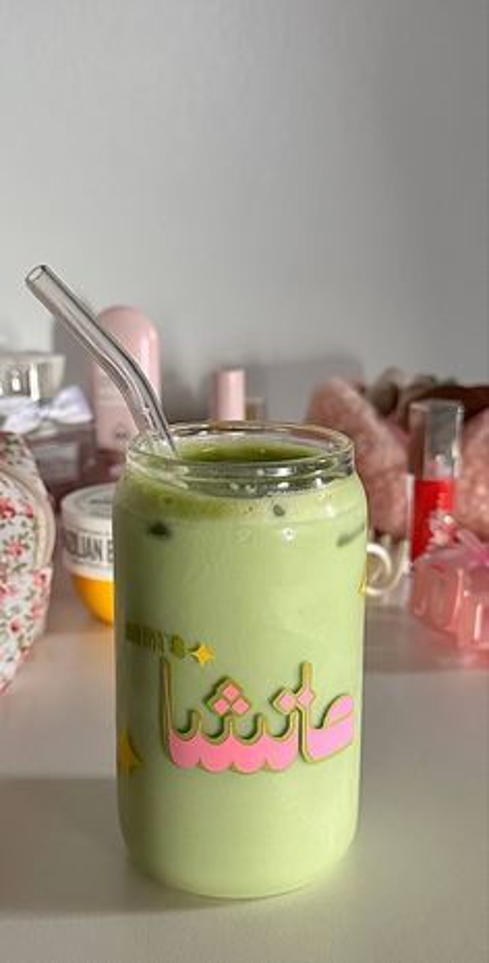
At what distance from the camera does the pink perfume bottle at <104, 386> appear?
0.853 metres
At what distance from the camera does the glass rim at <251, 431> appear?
0.573 metres
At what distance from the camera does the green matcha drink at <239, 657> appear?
0.529 metres
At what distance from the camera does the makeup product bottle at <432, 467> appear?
0.805 metres
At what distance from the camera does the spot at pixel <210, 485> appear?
0.530 metres
